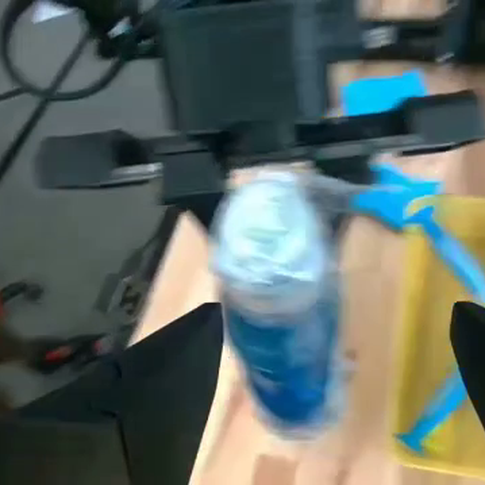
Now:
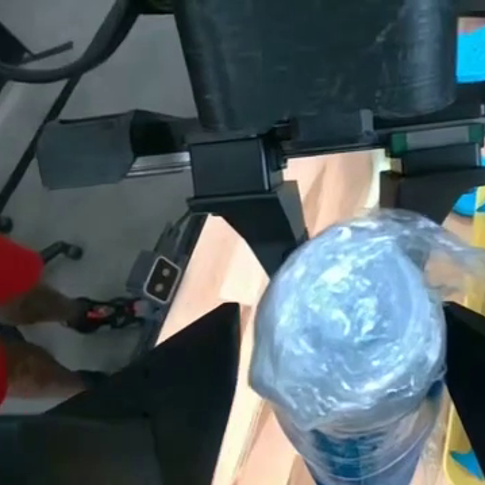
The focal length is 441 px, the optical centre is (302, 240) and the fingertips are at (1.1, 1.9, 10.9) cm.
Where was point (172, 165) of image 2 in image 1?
[143, 173]
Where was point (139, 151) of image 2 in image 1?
[118, 161]
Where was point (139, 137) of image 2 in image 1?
[118, 150]
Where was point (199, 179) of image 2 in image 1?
[167, 179]
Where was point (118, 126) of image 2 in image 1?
[102, 140]
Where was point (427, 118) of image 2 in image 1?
[333, 136]
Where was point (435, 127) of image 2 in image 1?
[340, 145]
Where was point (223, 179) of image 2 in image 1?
[184, 180]
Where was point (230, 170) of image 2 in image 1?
[189, 174]
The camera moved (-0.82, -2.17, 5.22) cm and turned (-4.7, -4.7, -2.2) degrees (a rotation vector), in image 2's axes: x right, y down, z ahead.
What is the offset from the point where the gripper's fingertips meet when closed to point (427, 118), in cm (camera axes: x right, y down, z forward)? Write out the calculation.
In image 1: (333, 136)
Lens distortion: small
Without the rotation = (333, 136) rotated by (4.7, 4.7, 2.2) degrees = (376, 98)
Disparity in x = 376 - 427 = -51 px
Pixels from centre = 376 - 302 = 74 px
Depth = (focal length * move right - pixels from centre * move ahead) / disparity = (441 * (-0.82) - 74 * 5.22) / (-51) = (-361.62 - 386.28) / (-51) = -747.9 / (-51) = 14.7 cm
Right of the camera = (x - centre x) * depth / focal length = (427 - 302) * 14.7 / 441 = 4.2 cm
Down from the camera = (y - centre y) * depth / focal length = (118 - 240) * 14.7 / 441 = -4.1 cm
Offset = (right, down, depth) - fingertips = (4.2, -4.1, 14.7) - (1.1, 1.9, 10.9) = (3.1, -6.0, 3.8) cm
Between the fingers? no
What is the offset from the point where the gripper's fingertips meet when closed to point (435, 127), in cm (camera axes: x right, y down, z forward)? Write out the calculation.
In image 1: (340, 145)
Lens distortion: small
Without the rotation = (340, 145) rotated by (4.7, 4.7, 2.2) degrees = (382, 107)
Disparity in x = 382 - 435 = -53 px
Pixels from centre = 382 - 302 = 80 px
Depth = (focal length * move right - pixels from centre * move ahead) / disparity = (441 * (-0.82) - 80 * 5.22) / (-53) = (-361.62 - 417.6) / (-53) = -779.22 / (-53) = 14.7 cm
Right of the camera = (x - centre x) * depth / focal length = (435 - 302) * 14.7 / 441 = 4.4 cm
Down from the camera = (y - centre y) * depth / focal length = (127 - 240) * 14.7 / 441 = -3.8 cm
Offset = (right, down, depth) - fingertips = (4.4, -3.8, 14.7) - (1.1, 1.9, 10.9) = (3.3, -5.7, 3.8) cm
Between the fingers? no
